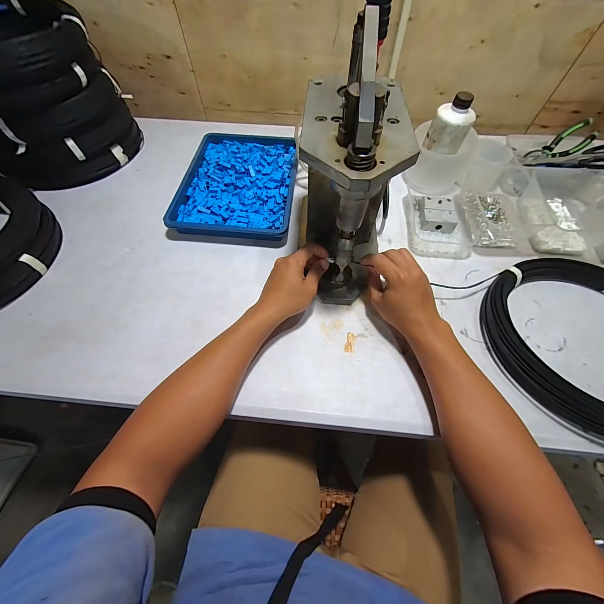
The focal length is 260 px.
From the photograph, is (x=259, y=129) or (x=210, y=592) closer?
(x=210, y=592)

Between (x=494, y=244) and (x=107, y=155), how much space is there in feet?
2.778

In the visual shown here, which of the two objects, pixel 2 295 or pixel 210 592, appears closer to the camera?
pixel 210 592

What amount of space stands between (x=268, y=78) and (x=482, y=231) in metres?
0.695

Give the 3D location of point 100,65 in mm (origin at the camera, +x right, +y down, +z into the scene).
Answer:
(-421, -494, 536)

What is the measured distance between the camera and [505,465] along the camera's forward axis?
0.865 ft

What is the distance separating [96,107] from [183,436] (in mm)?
657

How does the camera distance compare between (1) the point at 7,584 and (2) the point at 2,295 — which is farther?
(2) the point at 2,295

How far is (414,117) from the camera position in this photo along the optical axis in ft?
2.520

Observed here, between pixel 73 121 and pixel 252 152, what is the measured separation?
0.346 m

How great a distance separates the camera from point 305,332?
414 mm

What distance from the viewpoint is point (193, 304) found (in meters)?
0.438

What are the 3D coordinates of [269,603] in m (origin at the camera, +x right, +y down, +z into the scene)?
(-0.039, 0.366, 0.312)

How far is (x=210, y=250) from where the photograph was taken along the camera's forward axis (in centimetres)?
49.6

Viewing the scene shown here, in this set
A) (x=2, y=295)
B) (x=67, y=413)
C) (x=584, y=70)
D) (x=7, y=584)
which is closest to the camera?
(x=7, y=584)

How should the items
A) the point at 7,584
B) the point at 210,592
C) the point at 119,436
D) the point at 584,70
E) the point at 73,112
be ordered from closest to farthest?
the point at 7,584, the point at 119,436, the point at 210,592, the point at 73,112, the point at 584,70

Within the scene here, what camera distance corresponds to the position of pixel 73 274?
45.8 cm

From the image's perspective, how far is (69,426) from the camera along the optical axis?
0.990 metres

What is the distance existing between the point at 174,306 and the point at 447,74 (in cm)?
89.2

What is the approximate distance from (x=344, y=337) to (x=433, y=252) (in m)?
0.262

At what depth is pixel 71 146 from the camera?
52.0cm

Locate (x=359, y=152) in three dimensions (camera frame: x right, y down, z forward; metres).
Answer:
(0.058, -0.151, 0.258)

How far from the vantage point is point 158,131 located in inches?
26.33
